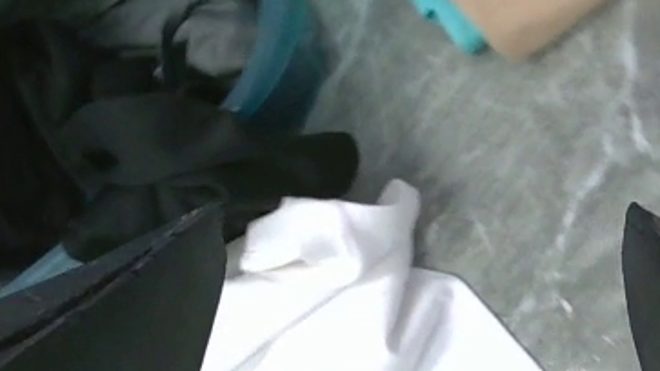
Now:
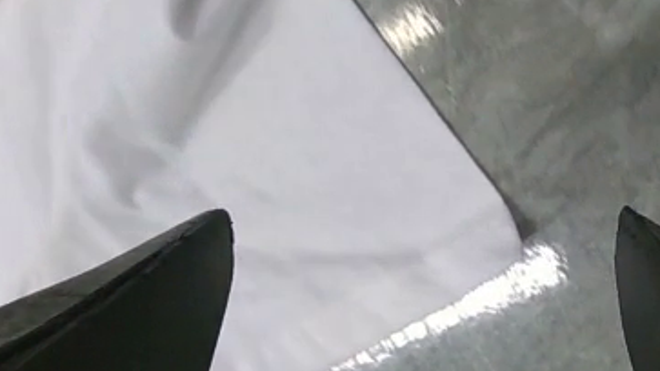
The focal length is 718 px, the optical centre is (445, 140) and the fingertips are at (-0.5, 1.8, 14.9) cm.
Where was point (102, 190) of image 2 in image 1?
out of view
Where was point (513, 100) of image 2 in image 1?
out of view
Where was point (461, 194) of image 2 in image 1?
out of view
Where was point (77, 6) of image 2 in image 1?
[325, 339]
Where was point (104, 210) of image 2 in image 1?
out of view
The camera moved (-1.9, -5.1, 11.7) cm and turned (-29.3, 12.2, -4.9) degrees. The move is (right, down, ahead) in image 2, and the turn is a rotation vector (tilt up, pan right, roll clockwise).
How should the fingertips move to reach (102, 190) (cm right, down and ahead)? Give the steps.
In image 1: out of view, so can't triangulate
Depth ≈ 26.3 cm
Right of the camera = (x - centre x) * depth / focal length = (102 - 445) * 26.3 / 718 = -12.6 cm
Down from the camera = (y - centre y) * depth / focal length = (190 - 140) * 26.3 / 718 = 1.8 cm
From the fingertips = (right, down, depth) - fingertips = (-12.6, 1.8, 26.3) - (-0.5, 1.8, 14.9) = (-12.1, 0.0, 11.4) cm
Between the fingers? no
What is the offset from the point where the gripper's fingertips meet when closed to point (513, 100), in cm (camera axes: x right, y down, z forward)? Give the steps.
In image 1: out of view, so can't triangulate
Depth ≈ 23.3 cm
Right of the camera = (x - centre x) * depth / focal length = (513 - 445) * 23.3 / 718 = 2.2 cm
Down from the camera = (y - centre y) * depth / focal length = (100 - 140) * 23.3 / 718 = -1.3 cm
From the fingertips = (right, down, depth) - fingertips = (2.2, -1.3, 23.3) - (-0.5, 1.8, 14.9) = (2.7, -3.1, 8.4) cm
Between the fingers? no
